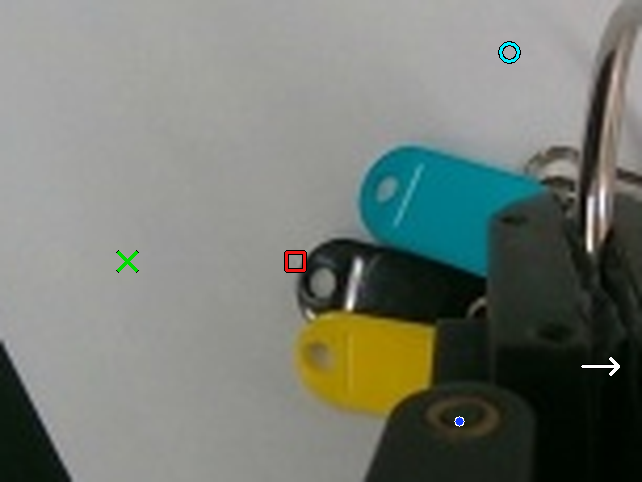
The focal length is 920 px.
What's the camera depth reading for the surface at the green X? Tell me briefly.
About 23.2 cm.

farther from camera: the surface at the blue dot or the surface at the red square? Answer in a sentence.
My answer is the surface at the red square.

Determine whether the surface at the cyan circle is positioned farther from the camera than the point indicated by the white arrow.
Yes.

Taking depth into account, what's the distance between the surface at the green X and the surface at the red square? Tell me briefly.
Around 4.4 cm, point to point.

